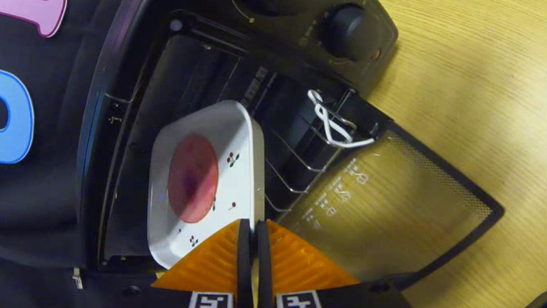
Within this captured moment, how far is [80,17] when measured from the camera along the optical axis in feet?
1.321

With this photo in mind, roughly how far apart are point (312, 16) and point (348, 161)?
14.1cm

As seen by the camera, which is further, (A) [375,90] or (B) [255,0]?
(A) [375,90]

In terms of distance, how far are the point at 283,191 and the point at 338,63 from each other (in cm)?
12.4

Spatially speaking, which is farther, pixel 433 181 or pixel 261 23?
pixel 433 181

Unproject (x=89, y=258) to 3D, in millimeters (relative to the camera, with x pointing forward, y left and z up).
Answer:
(179, 160, -118)

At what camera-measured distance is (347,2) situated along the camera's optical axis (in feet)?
0.403

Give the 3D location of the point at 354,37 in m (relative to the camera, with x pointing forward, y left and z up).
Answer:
(0.130, -0.047, 0.073)

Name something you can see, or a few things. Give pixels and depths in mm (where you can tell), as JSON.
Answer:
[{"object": "oven door", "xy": [404, 202], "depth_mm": 181}, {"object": "white plate", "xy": [210, 181]}, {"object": "wire rack", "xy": [299, 152]}, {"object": "toaster oven", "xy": [187, 15], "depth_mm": 90}, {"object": "wooden table", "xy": [524, 56]}]

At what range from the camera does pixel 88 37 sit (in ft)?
1.461

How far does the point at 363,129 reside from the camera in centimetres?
17.6

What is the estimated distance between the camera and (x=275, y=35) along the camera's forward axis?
0.117 metres

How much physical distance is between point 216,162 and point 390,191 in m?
0.134

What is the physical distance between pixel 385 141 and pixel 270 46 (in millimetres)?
129

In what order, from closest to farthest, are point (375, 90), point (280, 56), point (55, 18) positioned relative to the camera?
point (280, 56) → point (375, 90) → point (55, 18)

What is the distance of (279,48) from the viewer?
0.124m

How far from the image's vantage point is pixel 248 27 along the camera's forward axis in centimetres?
10.7

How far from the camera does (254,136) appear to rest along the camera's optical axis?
16.0 cm
